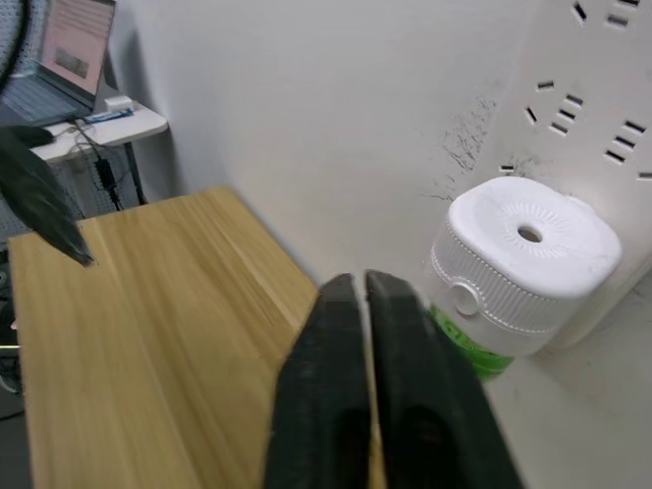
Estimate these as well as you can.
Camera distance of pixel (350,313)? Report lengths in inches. 2.9 inches
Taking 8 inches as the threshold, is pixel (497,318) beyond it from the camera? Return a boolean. False
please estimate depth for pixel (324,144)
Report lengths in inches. 14.3 inches
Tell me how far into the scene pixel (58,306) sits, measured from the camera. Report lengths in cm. 42.9 centimetres
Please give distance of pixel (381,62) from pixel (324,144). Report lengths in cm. 10.6 centimetres
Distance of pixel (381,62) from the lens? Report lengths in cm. 26.9 centimetres
